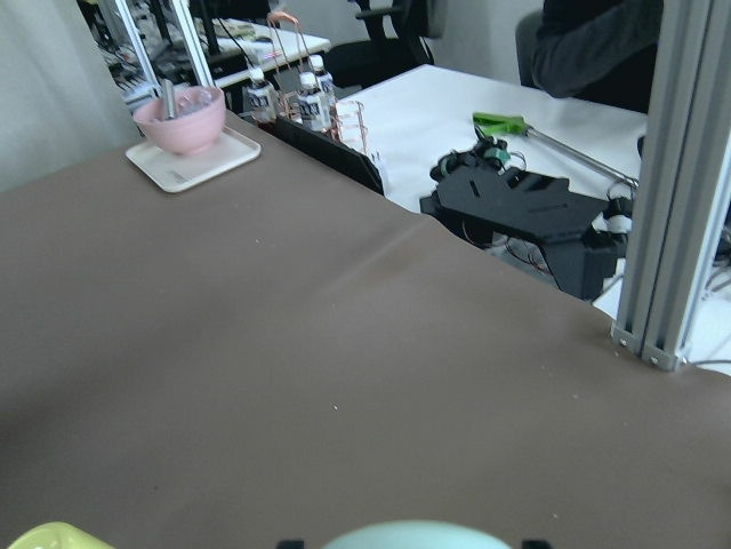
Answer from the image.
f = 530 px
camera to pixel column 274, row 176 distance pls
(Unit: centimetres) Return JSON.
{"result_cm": 102}
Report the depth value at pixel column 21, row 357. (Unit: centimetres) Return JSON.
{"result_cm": 71}
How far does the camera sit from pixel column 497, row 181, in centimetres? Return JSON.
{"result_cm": 82}
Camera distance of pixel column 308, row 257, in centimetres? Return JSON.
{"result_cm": 78}
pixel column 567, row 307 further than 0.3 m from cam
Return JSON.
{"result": true}
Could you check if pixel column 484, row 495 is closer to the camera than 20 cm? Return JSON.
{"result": false}
